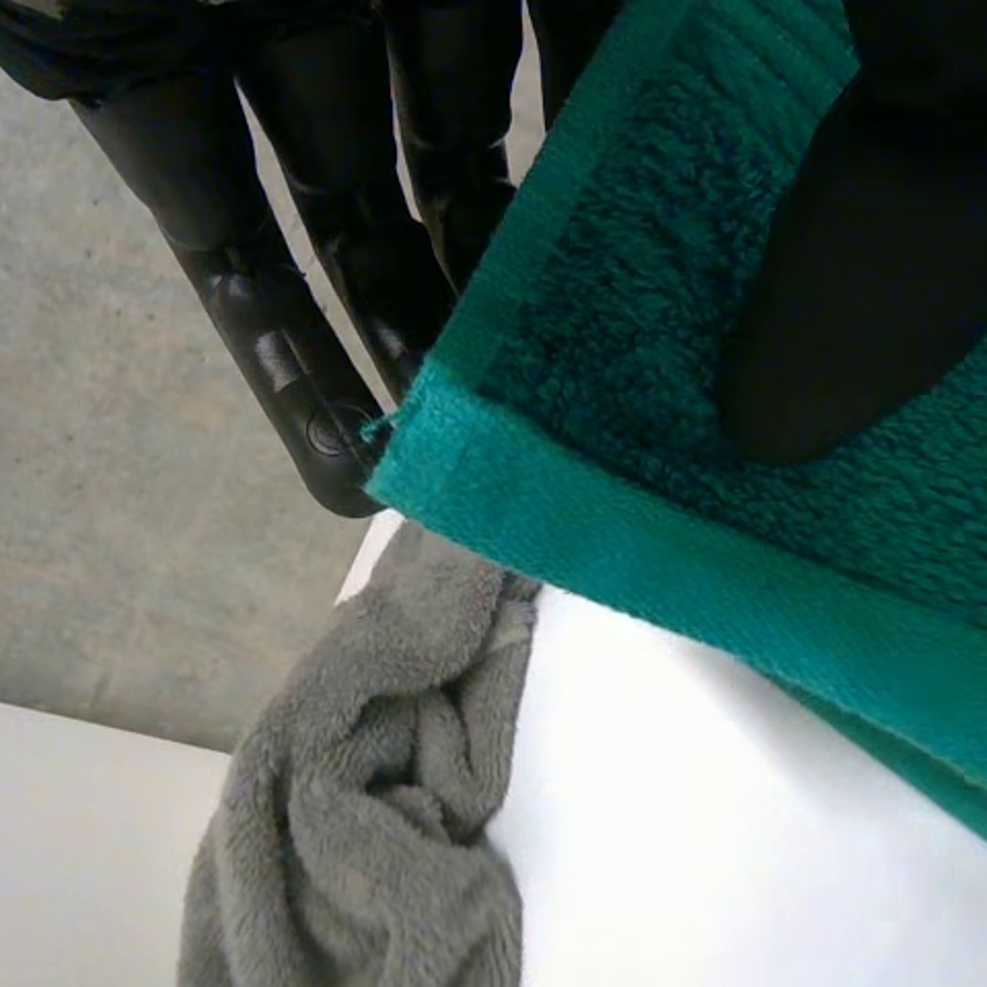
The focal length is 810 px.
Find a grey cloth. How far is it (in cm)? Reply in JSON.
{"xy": [348, 872], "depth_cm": 26.1}
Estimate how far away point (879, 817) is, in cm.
17.4
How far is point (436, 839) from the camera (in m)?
0.281
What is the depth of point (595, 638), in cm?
29.5
